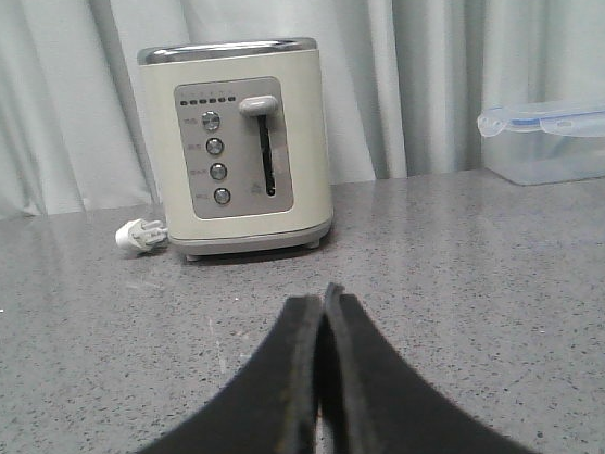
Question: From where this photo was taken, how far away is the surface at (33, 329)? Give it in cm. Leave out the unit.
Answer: 39.0

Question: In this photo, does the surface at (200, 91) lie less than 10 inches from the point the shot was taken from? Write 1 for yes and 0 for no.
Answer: 0

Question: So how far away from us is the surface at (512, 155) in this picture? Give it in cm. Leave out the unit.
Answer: 59.8

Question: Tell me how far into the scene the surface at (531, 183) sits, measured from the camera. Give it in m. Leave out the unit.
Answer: 0.594

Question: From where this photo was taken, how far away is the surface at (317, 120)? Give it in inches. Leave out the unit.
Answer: 17.3

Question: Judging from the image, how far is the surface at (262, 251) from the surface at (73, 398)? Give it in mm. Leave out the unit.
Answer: 218

